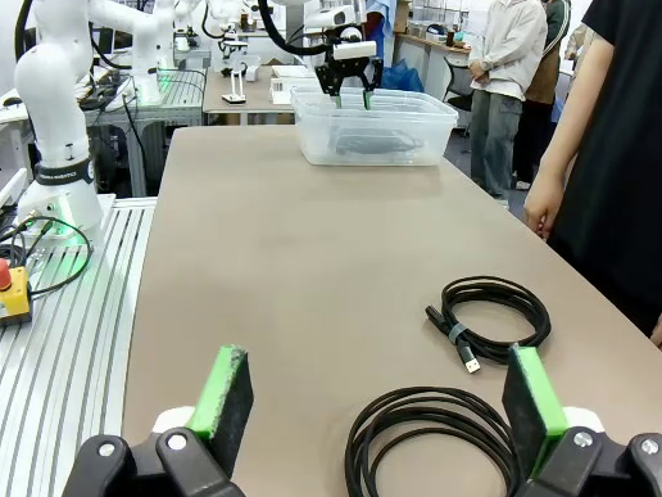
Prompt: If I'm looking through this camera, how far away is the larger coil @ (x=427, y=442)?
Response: 369 millimeters

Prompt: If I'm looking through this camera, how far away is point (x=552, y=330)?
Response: 505 millimeters

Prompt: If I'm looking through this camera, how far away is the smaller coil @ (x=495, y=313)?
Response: 529 millimeters

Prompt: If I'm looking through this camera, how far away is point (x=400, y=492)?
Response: 325 millimeters

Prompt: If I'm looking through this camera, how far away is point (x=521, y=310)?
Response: 529 millimeters

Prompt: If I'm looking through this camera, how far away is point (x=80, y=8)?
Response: 664 millimeters

